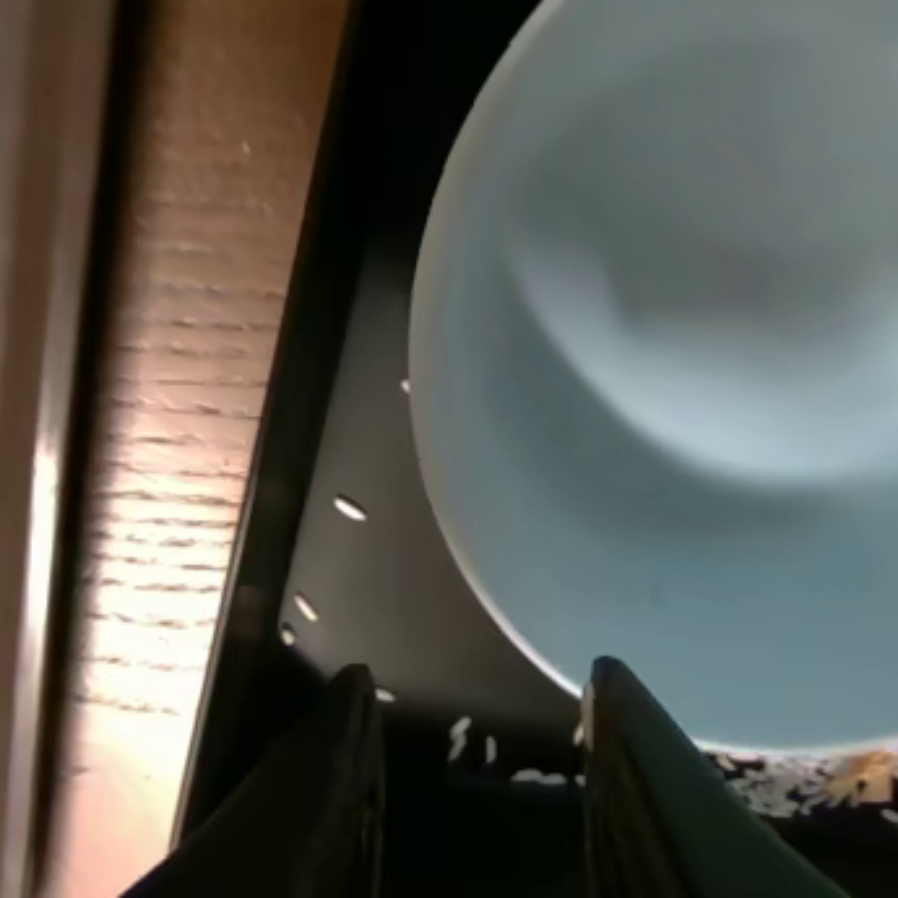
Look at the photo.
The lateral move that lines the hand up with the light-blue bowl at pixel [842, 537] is 7 cm right.
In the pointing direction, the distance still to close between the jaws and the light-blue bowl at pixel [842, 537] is 6 cm.
